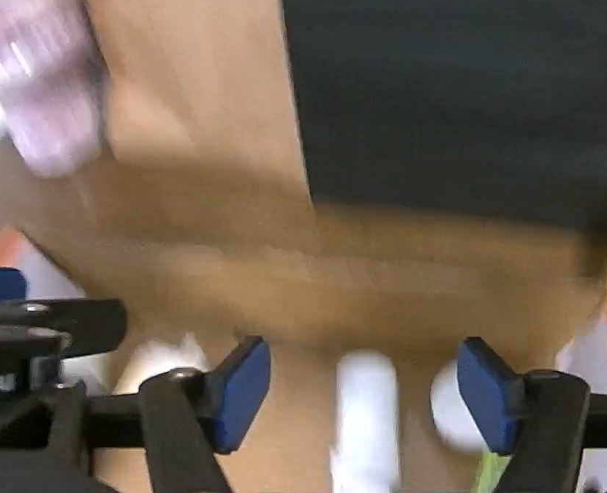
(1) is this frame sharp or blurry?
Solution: It's quite blurry, with soft edges on most of the objects.
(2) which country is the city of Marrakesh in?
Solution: Marrakesh is in Morocco.
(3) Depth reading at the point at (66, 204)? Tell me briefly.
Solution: About 45.2 centimeters from the camera.
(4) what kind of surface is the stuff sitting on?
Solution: A brown, cardboard- or wood-like surface
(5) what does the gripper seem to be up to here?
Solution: Possibly reaching for a white object
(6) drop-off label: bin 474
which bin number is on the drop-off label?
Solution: Bin 474
